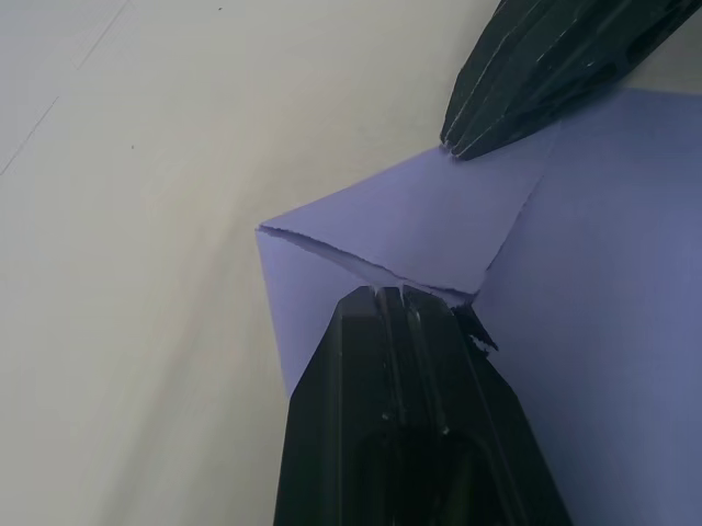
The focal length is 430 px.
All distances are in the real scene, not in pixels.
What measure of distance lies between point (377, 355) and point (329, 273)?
0.148ft

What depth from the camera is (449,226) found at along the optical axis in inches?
4.05

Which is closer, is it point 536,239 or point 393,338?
point 393,338

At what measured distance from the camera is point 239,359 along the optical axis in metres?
0.11

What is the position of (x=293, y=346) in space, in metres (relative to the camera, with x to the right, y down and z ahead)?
(-0.014, 0.020, 0.102)

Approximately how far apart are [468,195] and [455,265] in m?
0.02

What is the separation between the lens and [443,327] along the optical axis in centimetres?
6.9

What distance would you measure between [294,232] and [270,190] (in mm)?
22

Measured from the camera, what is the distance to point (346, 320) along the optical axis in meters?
0.07

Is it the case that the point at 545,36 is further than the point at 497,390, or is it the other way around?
the point at 545,36

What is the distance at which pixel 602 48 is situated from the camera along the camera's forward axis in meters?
0.09

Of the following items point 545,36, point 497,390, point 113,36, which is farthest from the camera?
point 113,36

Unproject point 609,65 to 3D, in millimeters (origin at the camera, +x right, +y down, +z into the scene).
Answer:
(55, -42, 91)

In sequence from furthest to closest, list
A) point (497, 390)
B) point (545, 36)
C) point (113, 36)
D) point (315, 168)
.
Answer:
1. point (113, 36)
2. point (315, 168)
3. point (545, 36)
4. point (497, 390)

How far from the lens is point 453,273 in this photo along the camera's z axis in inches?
3.89

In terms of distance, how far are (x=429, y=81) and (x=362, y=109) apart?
0.02 m

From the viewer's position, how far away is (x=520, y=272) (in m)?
0.10

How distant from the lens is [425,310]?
0.07 m

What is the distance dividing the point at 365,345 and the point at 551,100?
0.237ft

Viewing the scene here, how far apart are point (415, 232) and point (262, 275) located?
0.04m

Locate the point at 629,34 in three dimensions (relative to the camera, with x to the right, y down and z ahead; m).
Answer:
(0.056, -0.046, 0.085)

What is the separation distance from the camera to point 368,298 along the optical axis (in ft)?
0.27

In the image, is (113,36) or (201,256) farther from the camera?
(113,36)
